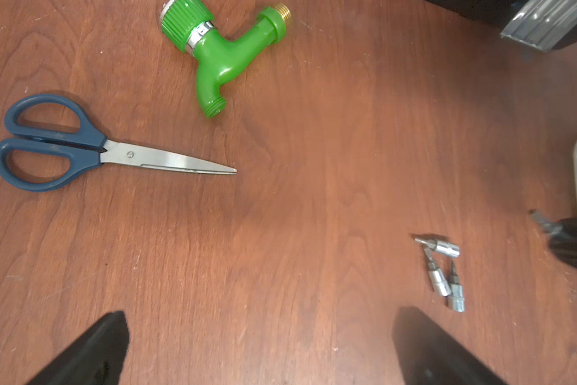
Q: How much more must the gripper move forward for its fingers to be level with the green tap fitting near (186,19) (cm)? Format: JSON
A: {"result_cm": 16.9}
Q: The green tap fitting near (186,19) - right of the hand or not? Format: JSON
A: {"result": false}
